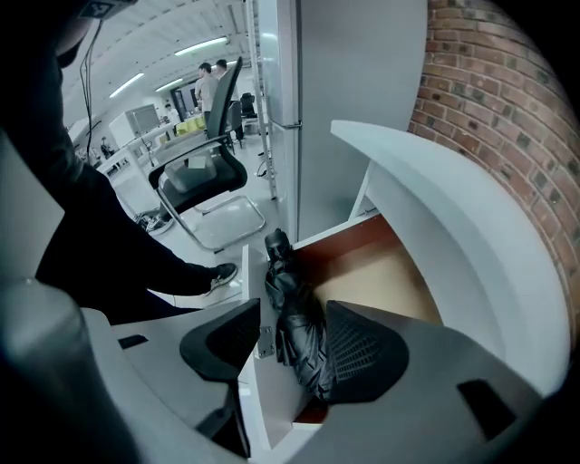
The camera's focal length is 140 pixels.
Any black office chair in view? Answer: yep
